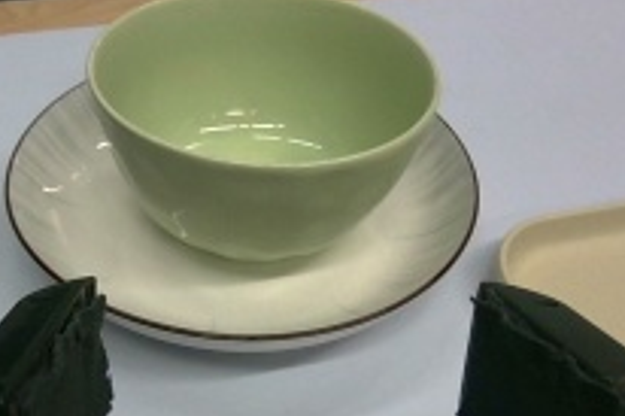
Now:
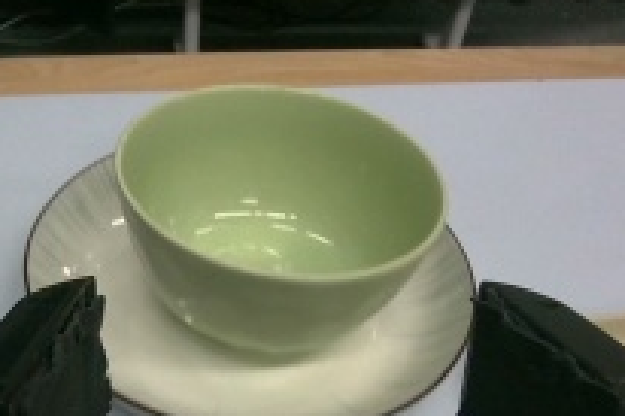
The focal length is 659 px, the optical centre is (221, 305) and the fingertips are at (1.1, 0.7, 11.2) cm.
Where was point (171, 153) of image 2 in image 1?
[149, 64]
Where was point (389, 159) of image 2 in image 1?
[378, 50]
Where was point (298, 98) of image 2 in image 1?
out of view
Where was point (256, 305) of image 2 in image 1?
[245, 205]
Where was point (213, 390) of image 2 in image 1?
[210, 303]
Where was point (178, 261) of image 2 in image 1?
[159, 162]
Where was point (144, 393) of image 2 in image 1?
[140, 309]
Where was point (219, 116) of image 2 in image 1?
[197, 23]
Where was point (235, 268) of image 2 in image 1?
[217, 162]
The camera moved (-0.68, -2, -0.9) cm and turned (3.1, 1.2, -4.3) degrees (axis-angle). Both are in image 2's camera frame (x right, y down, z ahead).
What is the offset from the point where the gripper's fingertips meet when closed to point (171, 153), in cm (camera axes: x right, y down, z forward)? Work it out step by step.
Same point in image 1: (149, 64)
Lens distortion: small
Corrected for the turn = (149, 64) rotated by (-3.1, -1.2, 4.3) degrees = (153, 98)
Shift in y = 98 - 153 = -55 px
Pixels from centre = 98 - 305 = -207 px
Depth = (focal length * move down - pixels from centre * move ahead) / shift = (659 * (-2) - (-207) * (-0.9)) / (-55) = (-1318 - 186.3) / (-55) = -1504.3 / (-55) = 27.4 cm
Right of the camera = (x - centre x) * depth / focal length = (171 - 221) * 27.4 / 659 = -2.1 cm
Down from the camera = (y - centre y) * depth / focal length = (153 - 305) * 27.4 / 659 = -6.3 cm
Offset = (right, down, depth) - fingertips = (-2.1, -6.3, 27.4) - (1.1, 0.7, 11.2) = (-3.2, -7.0, 16.2) cm
Between the fingers? no
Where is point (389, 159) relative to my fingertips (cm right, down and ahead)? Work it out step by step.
Same point in image 1: (378, 50)
Lens distortion: small
Corrected for the turn = (378, 50) rotated by (-3.1, -1.2, 4.3) degrees = (378, 103)
Shift in y = 103 - 159 = -56 px
Pixels from centre = 103 - 305 = -202 px
Depth = (focal length * move down - pixels from centre * move ahead) / shift = (659 * (-2) - (-202) * (-0.9)) / (-56) = (-1318 - 181.8) / (-56) = -1499.8 / (-56) = 26.8 cm
Right of the camera = (x - centre x) * depth / focal length = (389 - 221) * 26.8 / 659 = 6.8 cm
Down from the camera = (y - centre y) * depth / focal length = (159 - 305) * 26.8 / 659 = -5.9 cm
Offset = (right, down, depth) - fingertips = (6.8, -5.9, 26.8) - (1.1, 0.7, 11.2) = (5.7, -6.6, 15.6) cm
Between the fingers? no
